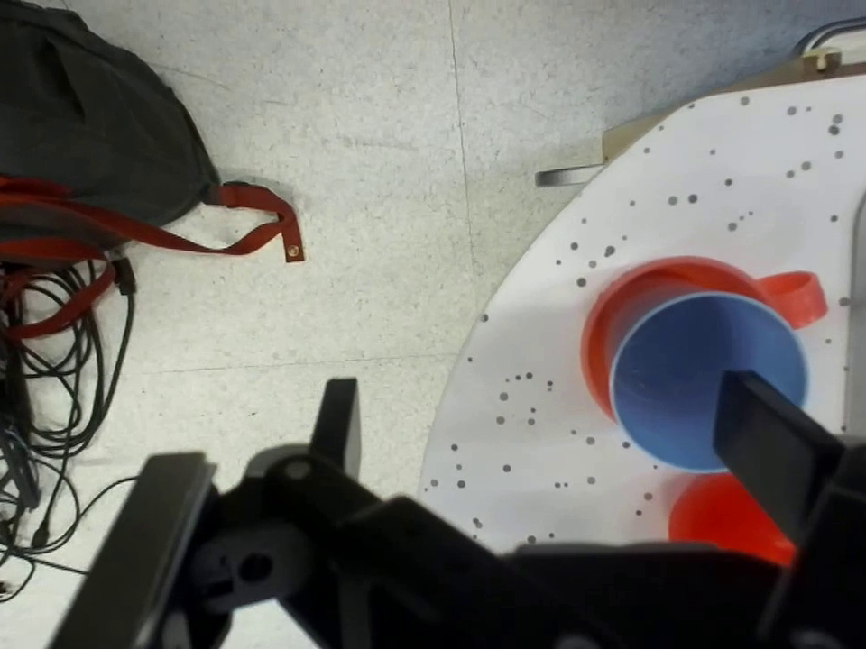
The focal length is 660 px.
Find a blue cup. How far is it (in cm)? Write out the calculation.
Position in the image: (703, 334)
Endpoints: (628, 432), (772, 311)
Span in the image = √((772 − 628)² + (432 − 311)²) = 188 px
Physical span ≈ 4.6 cm
Depth = focal length × physical span ÷ span in the image = 660 × 4.6 ÷ 188 = 16.1 cm
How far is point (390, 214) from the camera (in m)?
0.804
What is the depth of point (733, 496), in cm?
23.3
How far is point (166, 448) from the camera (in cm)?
92.8
